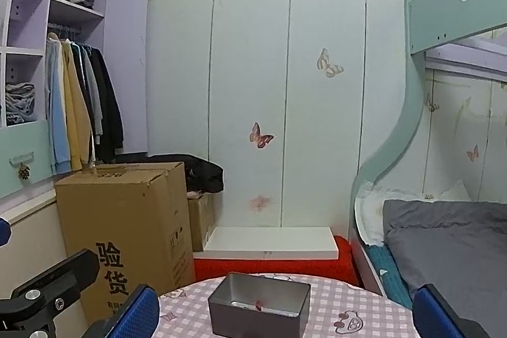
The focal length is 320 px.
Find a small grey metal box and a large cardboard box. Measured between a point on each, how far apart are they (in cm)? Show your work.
Small grey metal box: pixel (275, 298), depth ≈ 53.0 cm
Large cardboard box: pixel (201, 208), depth ≈ 142.1 cm
Offset in the image plane ≈ 38.4 cm
Depth offset = 142.1 - 53.0 = 89.1 cm
Straight-line distance = √(offset in the image plane² + depth offset²) = √(38.4² + 89.1²) = 97.0 cm
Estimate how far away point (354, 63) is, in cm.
150.0
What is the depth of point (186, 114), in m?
1.572
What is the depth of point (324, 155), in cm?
164.2
